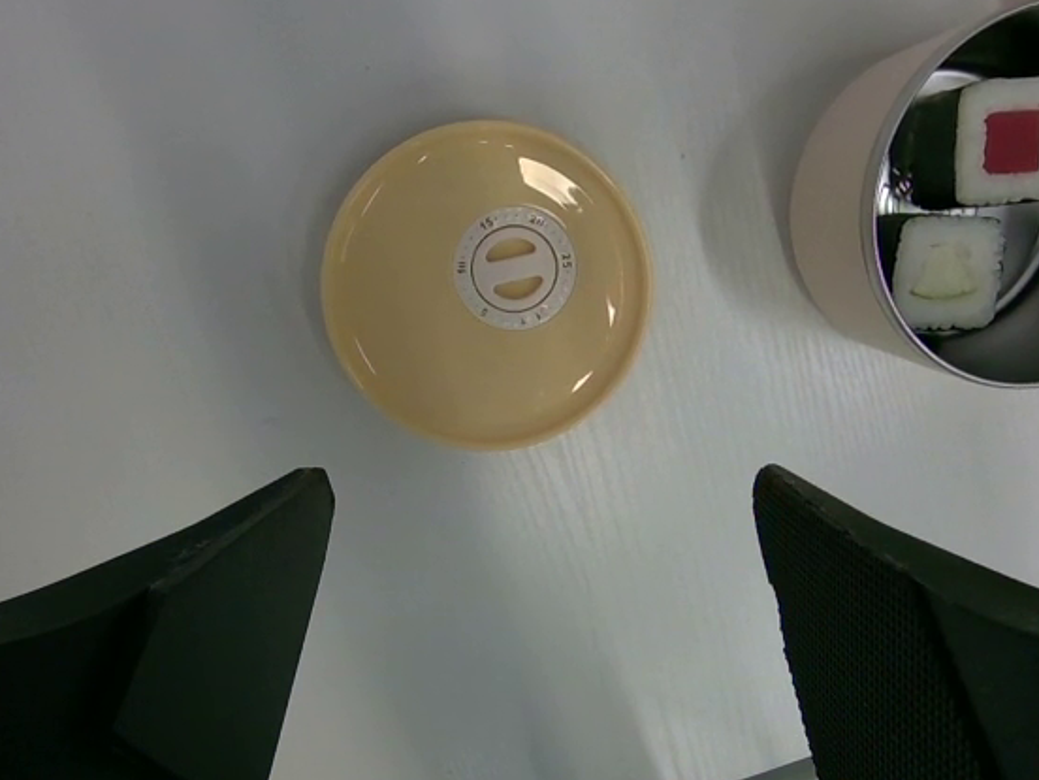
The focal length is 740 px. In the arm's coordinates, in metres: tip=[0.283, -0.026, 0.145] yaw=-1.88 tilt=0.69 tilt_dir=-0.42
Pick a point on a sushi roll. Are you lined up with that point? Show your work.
Sushi roll: pixel (983, 144)
Where the gripper would land if lowered vertically: (508, 384)
Error right in the image ~ 0.162 m
Error up in the image ~ 0.082 m
Image right, in the arm's axes = (cos(yaw), sin(yaw)) = (cos(-1.88), sin(-1.88)) = (-0.304, -0.953)
Image up, in the arm's axes = (-sin(yaw), cos(yaw)) = (0.953, -0.304)
Move = error right * image right + error up * image up = 0.162 * (-0.304, -0.953) + 0.082 * (0.953, -0.304) = (0.029, -0.179) m
Target = tip + move = (0.283, -0.026) + (0.029, -0.179) = (0.312, -0.205) m
Distance to move = sqrt(0.029**2 + (-0.179)**2) = 0.181 m
Lined up (within 0.02 m)? 0.181 >= 0.02, so no
